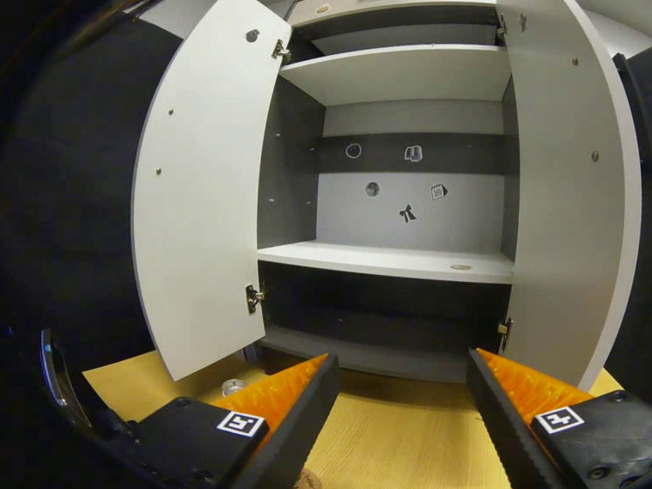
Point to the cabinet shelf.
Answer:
(386,260)

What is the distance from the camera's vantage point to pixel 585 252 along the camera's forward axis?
0.453ft

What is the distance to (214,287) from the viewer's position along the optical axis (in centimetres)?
46.3

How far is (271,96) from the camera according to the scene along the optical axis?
1.651 feet

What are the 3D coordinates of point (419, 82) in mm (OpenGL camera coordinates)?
(186, 419, -495)

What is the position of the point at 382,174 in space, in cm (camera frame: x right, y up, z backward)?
(13.8, 19.9, -66.0)

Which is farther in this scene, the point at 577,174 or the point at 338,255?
the point at 338,255

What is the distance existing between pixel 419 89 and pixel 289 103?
0.313 metres

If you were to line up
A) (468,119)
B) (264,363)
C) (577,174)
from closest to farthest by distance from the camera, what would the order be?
(577,174) < (468,119) < (264,363)

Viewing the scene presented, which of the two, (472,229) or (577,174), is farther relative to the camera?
(472,229)

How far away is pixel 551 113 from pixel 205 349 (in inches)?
25.29

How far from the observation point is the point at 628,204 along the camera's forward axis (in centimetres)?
8.5

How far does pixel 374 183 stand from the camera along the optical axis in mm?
673

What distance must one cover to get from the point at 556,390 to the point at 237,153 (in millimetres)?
534

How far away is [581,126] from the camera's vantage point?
0.407ft

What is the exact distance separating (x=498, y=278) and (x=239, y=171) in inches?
19.15

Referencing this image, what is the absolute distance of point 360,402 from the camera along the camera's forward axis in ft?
1.602

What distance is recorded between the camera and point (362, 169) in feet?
2.240
